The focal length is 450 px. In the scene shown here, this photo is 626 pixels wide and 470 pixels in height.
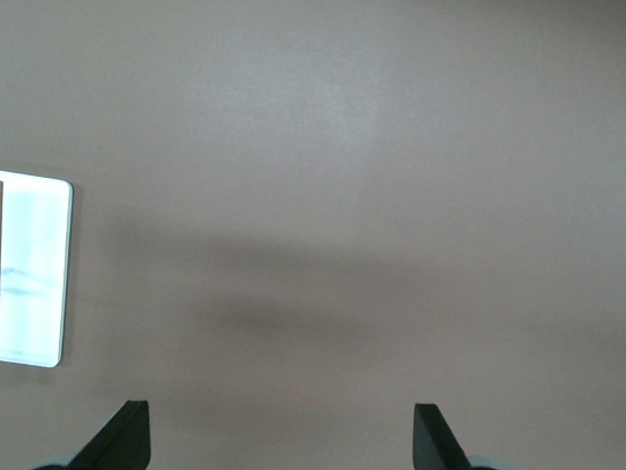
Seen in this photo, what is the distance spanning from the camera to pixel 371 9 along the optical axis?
503 mm

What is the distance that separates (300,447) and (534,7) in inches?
24.16

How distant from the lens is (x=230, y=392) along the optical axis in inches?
22.97

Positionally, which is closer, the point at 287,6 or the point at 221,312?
the point at 287,6

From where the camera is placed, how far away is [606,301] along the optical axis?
1.871 ft

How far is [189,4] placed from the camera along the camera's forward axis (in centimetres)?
49.8

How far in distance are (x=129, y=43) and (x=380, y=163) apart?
0.317 meters

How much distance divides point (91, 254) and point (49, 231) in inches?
2.18

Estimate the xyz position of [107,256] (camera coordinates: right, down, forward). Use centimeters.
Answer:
(-25.2, 2.7, 54.8)

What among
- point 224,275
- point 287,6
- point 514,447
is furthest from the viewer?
point 514,447

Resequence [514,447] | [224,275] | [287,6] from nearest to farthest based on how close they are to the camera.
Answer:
[287,6] → [224,275] → [514,447]

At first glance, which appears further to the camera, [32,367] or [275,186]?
[32,367]

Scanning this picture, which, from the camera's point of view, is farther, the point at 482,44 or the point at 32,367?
the point at 32,367

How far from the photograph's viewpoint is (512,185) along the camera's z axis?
1.776ft

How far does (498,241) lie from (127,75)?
0.483 meters

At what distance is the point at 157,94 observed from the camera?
515 mm

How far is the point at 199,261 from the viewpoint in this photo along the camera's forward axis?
1.808 ft

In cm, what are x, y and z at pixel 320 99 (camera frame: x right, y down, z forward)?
(0.9, -15.6, 52.0)

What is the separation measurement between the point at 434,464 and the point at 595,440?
64.1 centimetres

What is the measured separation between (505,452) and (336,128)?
0.492 m

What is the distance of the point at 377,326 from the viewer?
571 millimetres

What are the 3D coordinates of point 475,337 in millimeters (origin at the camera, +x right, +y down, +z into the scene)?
(210, 133, 576)

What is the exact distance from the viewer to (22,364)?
571 mm
